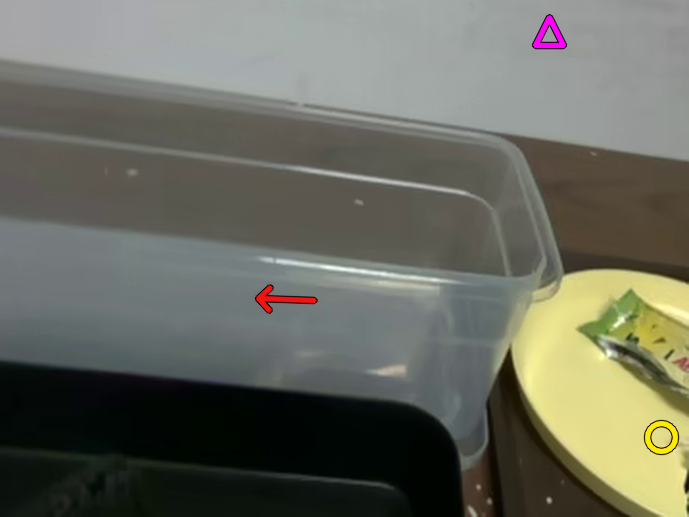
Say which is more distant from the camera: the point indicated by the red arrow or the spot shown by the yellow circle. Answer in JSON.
{"value": "spot shown by the yellow circle"}

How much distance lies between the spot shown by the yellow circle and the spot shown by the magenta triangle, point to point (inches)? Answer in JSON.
{"value_in": 15.0}

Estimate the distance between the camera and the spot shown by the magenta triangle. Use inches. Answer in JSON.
{"value_in": 21.2}

